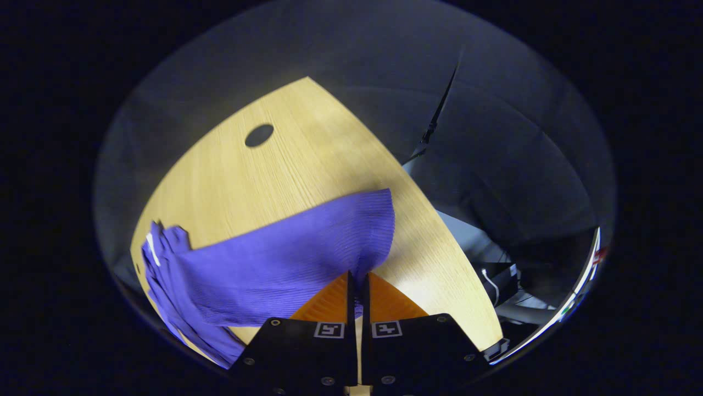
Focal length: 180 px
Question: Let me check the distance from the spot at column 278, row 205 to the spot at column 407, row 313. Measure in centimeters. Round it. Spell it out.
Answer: Eighteen centimetres.

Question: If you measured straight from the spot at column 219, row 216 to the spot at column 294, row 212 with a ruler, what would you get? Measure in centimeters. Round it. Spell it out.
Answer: Twelve centimetres.

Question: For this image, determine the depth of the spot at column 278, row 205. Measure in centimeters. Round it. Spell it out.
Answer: Twenty centimetres.

